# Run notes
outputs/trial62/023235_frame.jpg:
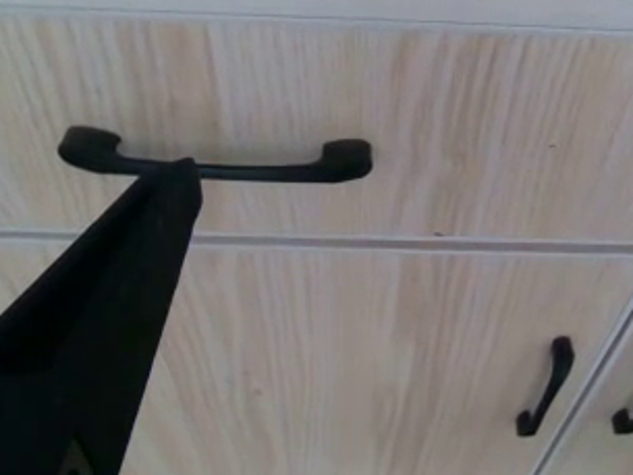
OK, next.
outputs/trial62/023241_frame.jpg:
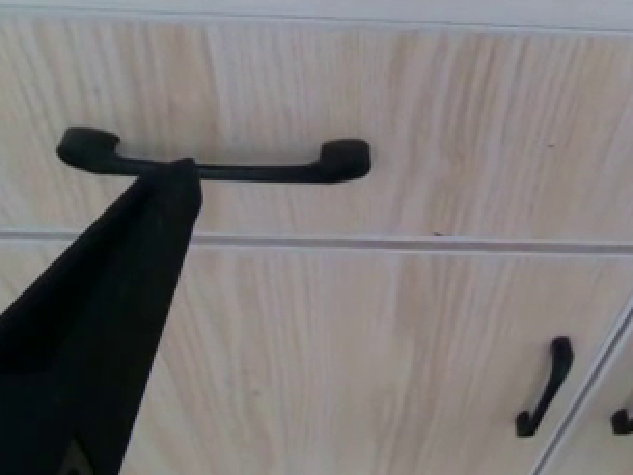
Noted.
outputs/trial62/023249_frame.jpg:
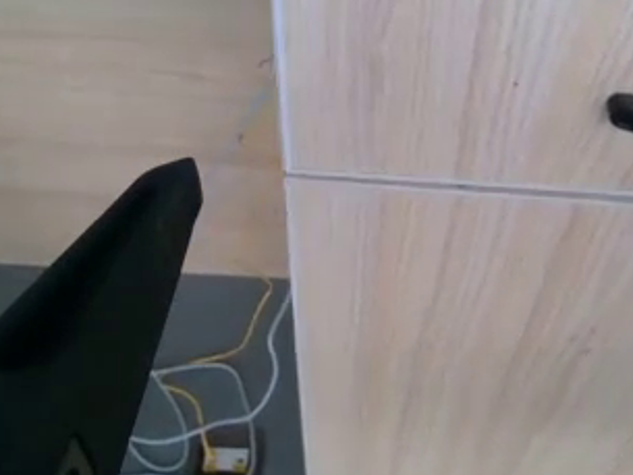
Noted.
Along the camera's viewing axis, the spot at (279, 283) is 126.8 cm out.
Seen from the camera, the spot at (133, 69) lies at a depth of 94.8 cm.
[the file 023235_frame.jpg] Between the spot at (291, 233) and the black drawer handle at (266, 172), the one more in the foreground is the black drawer handle at (266, 172).
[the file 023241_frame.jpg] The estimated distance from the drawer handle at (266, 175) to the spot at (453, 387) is 23.0 cm.
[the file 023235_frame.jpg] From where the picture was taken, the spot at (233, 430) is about 50.6 cm away.
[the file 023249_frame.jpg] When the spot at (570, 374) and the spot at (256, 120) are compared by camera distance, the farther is the spot at (256, 120).
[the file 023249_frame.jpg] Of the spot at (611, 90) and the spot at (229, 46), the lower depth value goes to the spot at (611, 90).
